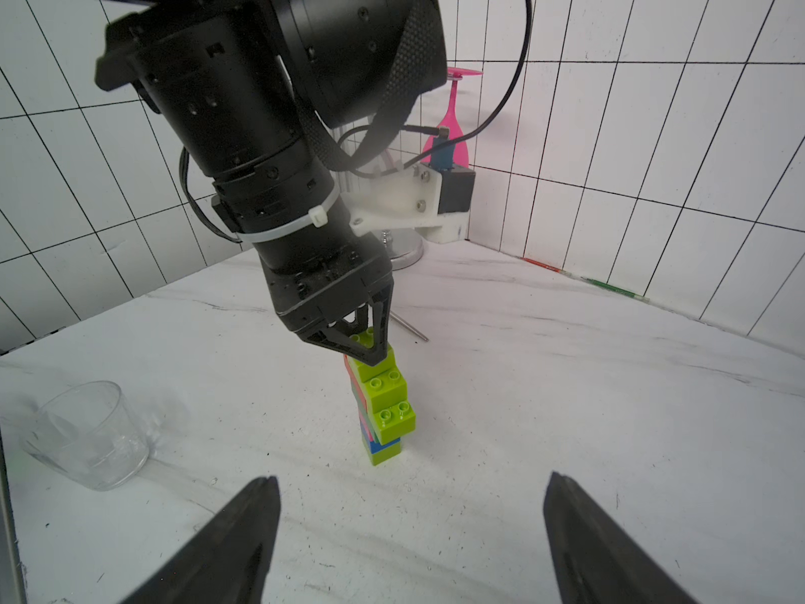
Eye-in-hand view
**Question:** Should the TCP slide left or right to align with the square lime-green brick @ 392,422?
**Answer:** left

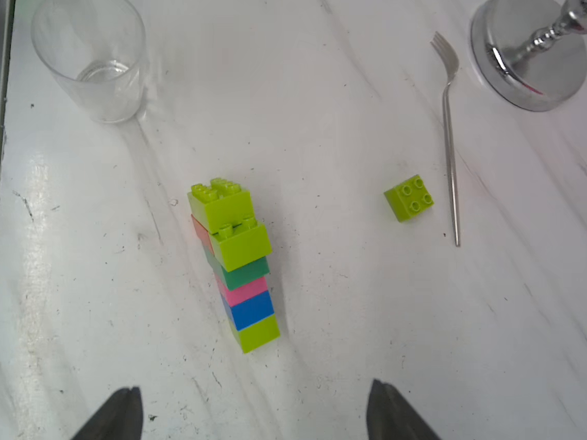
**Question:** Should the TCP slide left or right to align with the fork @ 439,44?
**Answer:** right

